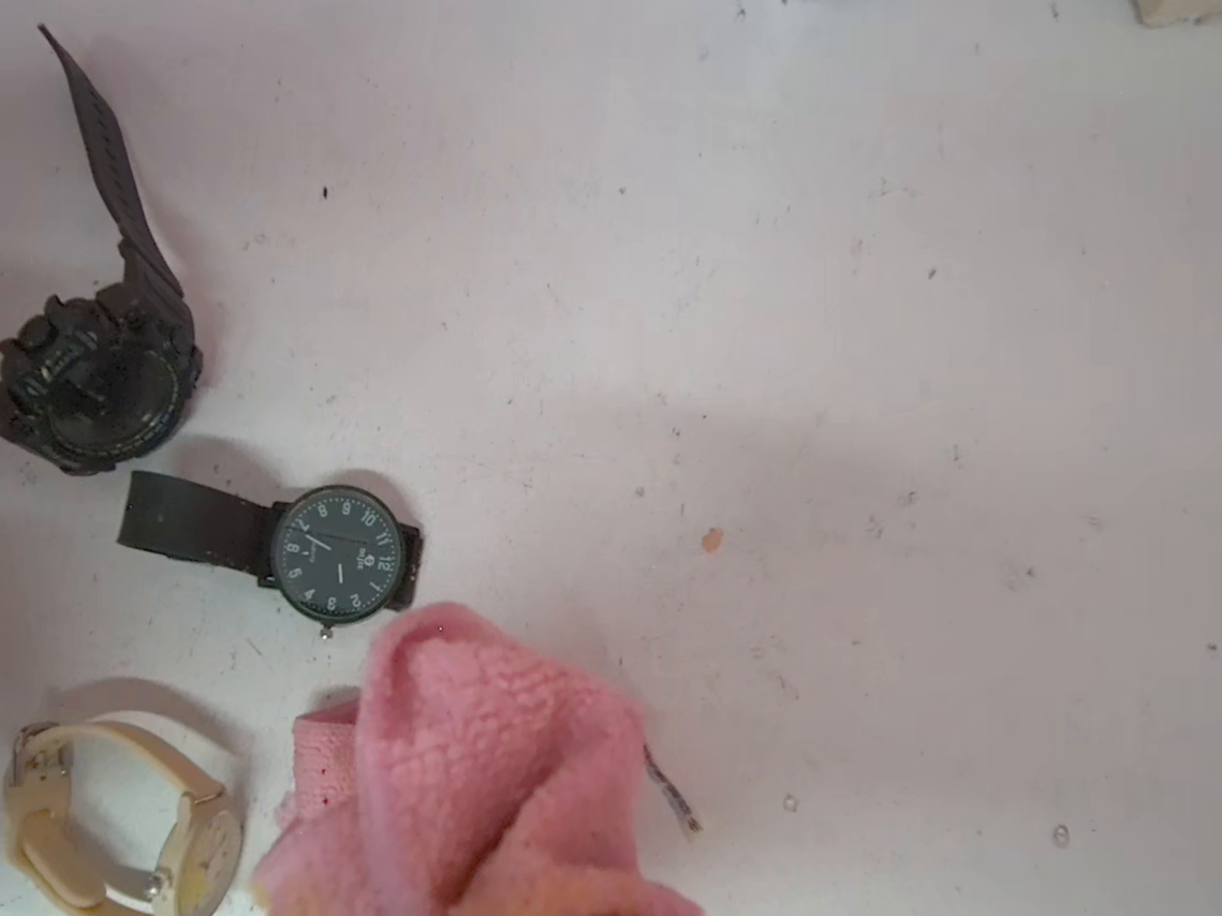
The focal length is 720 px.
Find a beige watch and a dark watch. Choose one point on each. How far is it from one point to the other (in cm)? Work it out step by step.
Beige watch: at (201, 852), depth ≈ 20.1 cm
Dark watch: at (329, 548), depth ≈ 22.0 cm
Gap in the image plane ≈ 8.5 cm
Depth gap = 22.0 − 20.1 = 1.9 cm
Distance = √(gap in the image plane² + depth gap²) = √(8.5² + 1.9²) = 8.7 cm
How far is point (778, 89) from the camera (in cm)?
25.8
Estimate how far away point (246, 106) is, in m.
0.262
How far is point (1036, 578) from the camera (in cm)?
22.3
